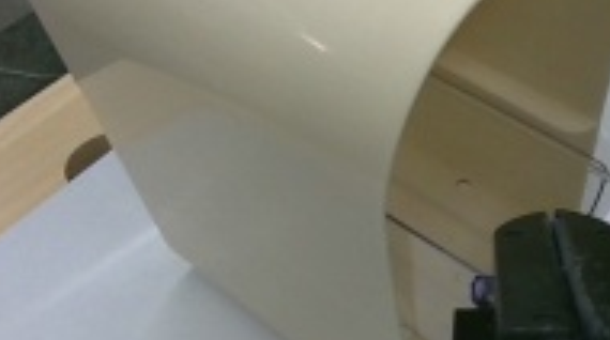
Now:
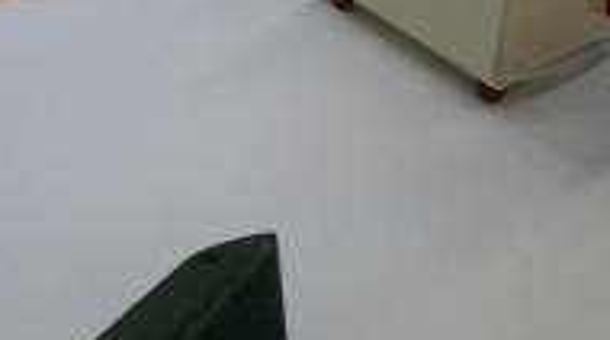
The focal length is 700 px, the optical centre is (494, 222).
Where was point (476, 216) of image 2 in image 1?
out of view
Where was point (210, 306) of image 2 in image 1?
on the gripper
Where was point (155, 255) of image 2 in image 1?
out of view
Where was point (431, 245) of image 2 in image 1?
out of view
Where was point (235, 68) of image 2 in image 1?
out of view
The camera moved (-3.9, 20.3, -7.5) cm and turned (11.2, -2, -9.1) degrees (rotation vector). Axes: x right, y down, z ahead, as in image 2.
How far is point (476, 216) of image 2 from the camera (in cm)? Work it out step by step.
In image 1: out of view, so can't triangulate
Depth by eye ≈ 30.2 cm
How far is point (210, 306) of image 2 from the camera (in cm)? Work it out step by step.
In image 1: it moves with the camera, so can't triangulate
Depth by eye ≈ 7.6 cm
